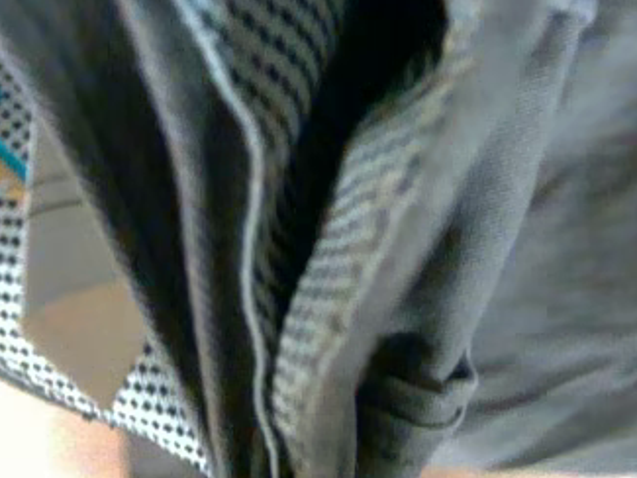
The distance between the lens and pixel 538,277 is 0.290 m.
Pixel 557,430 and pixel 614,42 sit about 0.171 m from each other.
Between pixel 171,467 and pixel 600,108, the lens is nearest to pixel 600,108.
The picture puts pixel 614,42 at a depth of 0.261 m.
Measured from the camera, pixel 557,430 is 0.293 m away.
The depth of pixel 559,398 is 0.291 m.
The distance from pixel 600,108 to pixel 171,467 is 0.260 m.
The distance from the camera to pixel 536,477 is 0.306 m.
